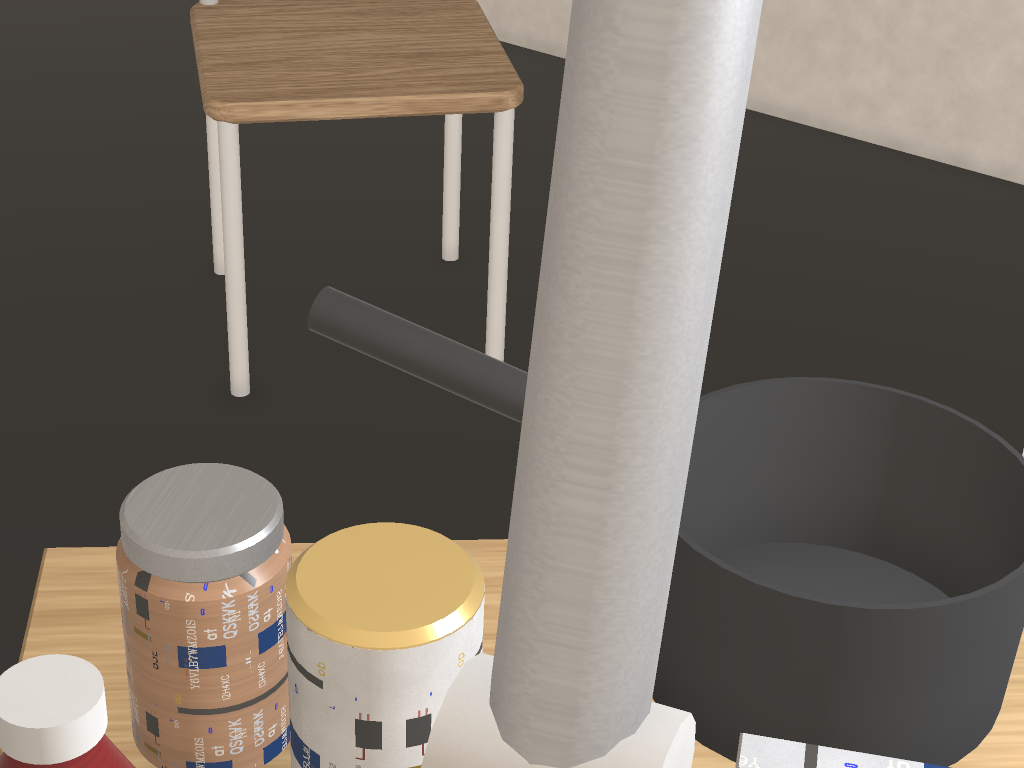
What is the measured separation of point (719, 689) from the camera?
727mm

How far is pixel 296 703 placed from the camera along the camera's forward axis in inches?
26.33

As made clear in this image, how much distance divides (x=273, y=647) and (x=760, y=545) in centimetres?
27.3

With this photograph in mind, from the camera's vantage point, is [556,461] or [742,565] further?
[742,565]

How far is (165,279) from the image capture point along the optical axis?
2900 mm

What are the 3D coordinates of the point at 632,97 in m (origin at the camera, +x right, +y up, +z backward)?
(0.029, 0.068, -0.422)

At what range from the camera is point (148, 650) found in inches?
26.90

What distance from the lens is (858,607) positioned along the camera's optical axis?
67.9 centimetres

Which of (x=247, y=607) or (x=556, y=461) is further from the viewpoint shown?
(x=247, y=607)

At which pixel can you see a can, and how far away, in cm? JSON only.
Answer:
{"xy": [377, 642], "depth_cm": 63.1}

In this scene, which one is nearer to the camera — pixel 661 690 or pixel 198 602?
pixel 198 602

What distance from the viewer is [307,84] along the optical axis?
243.1cm

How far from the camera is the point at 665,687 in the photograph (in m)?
0.76

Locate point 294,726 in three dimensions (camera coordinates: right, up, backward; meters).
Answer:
(-0.083, -0.130, -0.678)

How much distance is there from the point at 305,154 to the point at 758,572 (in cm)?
259.5

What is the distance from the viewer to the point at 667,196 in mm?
430

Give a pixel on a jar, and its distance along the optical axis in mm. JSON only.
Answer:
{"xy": [205, 616], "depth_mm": 668}

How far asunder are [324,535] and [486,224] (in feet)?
3.10

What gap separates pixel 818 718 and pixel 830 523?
0.538 ft
